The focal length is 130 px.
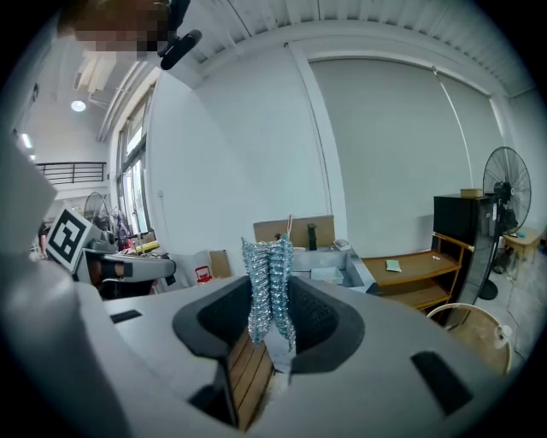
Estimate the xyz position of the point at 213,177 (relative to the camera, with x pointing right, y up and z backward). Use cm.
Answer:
(-54.8, 35.3, -109.5)

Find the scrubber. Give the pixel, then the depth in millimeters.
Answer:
[268,287], 96 millimeters

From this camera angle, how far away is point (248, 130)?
3.085ft

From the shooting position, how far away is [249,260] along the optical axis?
0.10 m

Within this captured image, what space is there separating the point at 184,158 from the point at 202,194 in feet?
1.64

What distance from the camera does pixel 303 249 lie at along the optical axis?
0.82 m

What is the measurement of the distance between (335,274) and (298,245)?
0.33 m

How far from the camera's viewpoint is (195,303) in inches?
2.01

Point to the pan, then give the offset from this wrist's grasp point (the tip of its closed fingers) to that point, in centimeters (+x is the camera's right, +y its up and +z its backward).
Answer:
(328, 275), offset (34.5, -30.7, -60.2)

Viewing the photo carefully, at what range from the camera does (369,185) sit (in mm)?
894

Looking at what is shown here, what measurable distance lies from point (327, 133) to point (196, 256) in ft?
4.92

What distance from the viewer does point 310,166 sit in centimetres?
86.5

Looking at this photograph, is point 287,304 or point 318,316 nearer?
point 318,316

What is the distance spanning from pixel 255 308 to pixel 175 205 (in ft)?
5.47

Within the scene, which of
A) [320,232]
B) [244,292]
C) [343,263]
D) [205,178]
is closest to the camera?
[244,292]

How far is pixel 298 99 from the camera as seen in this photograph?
79.6 centimetres

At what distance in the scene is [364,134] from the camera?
83.6cm

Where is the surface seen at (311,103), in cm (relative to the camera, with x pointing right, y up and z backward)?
(28.7, 83.4, -76.0)

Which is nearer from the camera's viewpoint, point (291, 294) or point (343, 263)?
point (291, 294)
